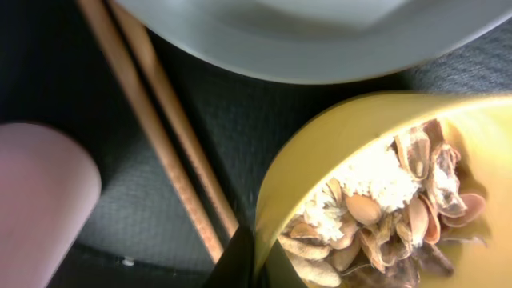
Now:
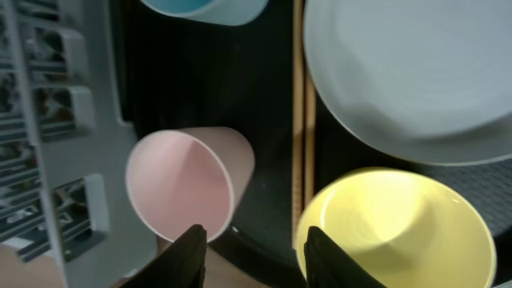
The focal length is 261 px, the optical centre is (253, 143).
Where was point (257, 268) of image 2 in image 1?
out of view
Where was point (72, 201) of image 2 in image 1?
out of view
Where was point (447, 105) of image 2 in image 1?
out of view
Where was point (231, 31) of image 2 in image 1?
out of view
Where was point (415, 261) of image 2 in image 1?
hidden
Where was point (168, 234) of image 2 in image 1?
out of view
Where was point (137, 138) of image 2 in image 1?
out of view
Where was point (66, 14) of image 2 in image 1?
out of view
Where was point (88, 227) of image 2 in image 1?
out of view
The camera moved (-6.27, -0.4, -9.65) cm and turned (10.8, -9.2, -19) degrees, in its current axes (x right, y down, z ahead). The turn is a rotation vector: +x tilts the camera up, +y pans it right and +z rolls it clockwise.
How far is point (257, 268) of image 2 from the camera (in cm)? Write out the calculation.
In image 1: out of view, so can't triangulate
Depth ≈ 25.4 cm
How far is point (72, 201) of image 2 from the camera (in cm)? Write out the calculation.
In image 1: out of view, so can't triangulate
Depth ≈ 20.0 cm
